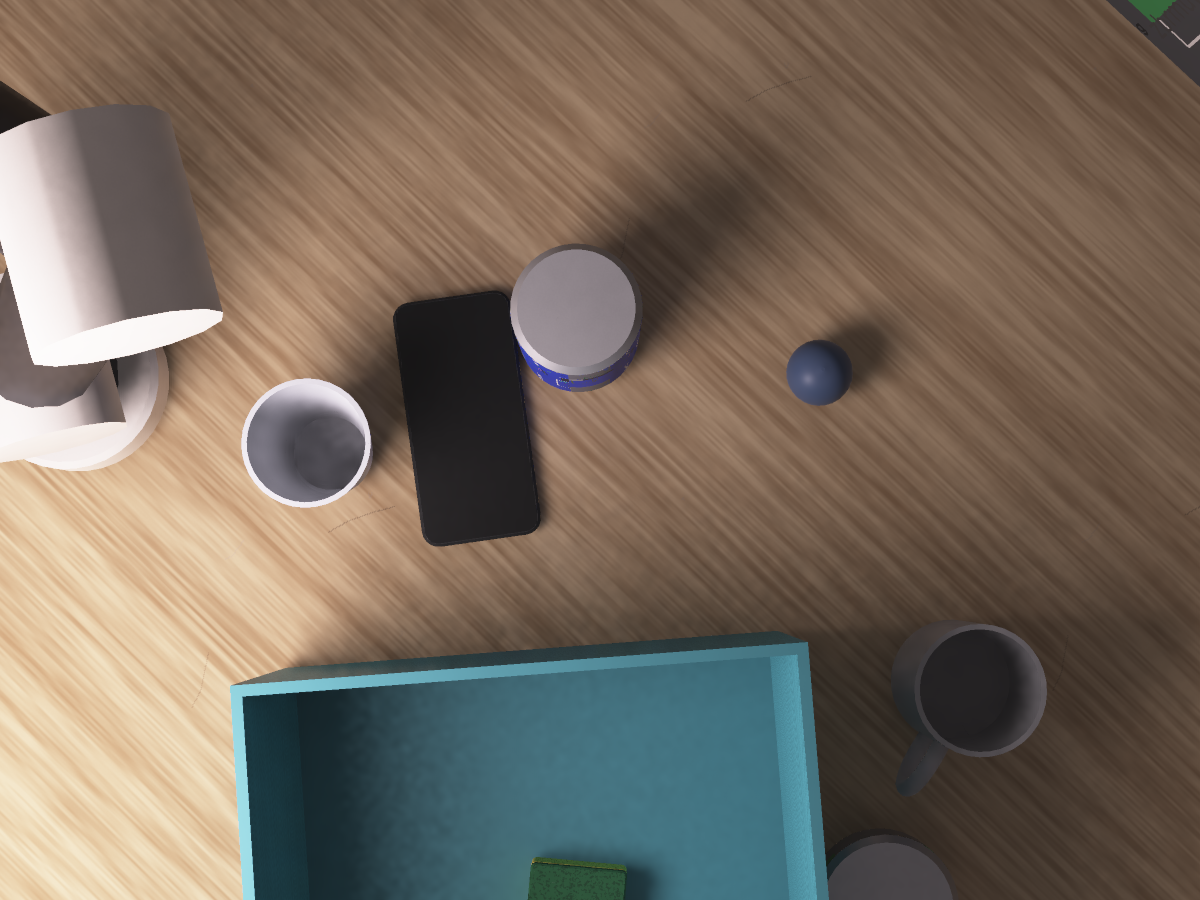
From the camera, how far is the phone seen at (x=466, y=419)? Roughly 1139 millimetres
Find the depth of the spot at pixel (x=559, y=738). Roughly 1132 millimetres
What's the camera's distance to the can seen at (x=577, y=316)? Roughly 1040 millimetres
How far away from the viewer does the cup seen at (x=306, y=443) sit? Roughly 1142 millimetres
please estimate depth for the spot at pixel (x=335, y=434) Roughly 1142 millimetres
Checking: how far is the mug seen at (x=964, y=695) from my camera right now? Roughly 1132 millimetres
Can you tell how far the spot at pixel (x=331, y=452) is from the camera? Roughly 1142 millimetres
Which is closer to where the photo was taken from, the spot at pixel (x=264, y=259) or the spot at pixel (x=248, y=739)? The spot at pixel (x=248, y=739)
